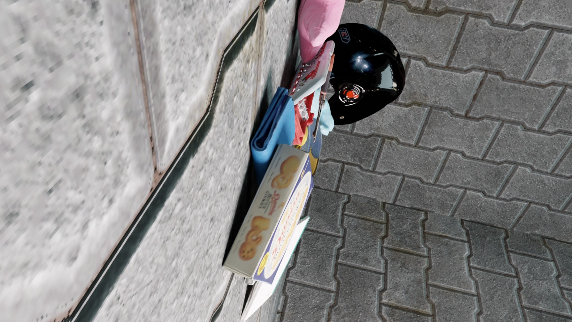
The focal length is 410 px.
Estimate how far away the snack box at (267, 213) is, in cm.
60.4
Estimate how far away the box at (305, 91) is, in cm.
74.6
